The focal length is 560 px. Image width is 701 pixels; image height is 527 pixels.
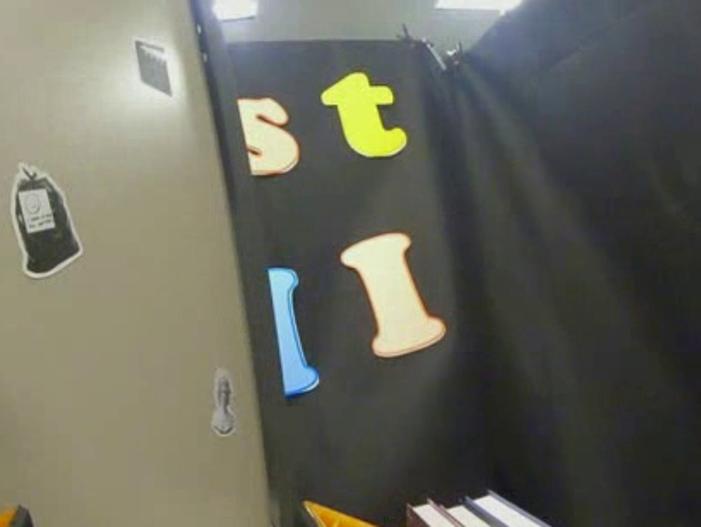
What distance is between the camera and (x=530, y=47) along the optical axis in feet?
3.75

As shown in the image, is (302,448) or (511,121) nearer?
(302,448)

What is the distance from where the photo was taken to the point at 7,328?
0.578 feet

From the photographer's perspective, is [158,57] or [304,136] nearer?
[158,57]

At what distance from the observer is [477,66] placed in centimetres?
132.3

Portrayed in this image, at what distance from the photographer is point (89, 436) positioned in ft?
0.70

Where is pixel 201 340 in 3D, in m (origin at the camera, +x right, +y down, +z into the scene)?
(-0.093, 0.056, 0.336)

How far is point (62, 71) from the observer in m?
0.23

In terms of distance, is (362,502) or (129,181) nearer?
(129,181)

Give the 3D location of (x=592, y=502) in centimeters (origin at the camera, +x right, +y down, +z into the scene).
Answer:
(53.4, 51.1, 94.1)

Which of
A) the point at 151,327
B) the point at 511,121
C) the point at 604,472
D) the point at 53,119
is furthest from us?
the point at 511,121

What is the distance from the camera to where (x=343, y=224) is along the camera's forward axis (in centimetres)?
119.6

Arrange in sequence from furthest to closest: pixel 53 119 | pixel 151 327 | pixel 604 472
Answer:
pixel 604 472 > pixel 151 327 > pixel 53 119

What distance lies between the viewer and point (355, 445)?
101.9 cm

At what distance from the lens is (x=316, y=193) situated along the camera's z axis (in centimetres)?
121.3

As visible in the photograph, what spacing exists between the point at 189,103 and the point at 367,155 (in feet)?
3.09

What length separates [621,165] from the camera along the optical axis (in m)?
0.97

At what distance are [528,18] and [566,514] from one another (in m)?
1.18

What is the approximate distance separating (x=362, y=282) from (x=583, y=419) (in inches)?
22.40

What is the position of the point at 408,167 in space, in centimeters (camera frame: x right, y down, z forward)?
(14.9, -25.5, 130.8)

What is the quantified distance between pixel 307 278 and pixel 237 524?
78.8 centimetres

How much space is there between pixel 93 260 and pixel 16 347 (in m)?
0.07

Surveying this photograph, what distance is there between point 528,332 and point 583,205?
31.0cm
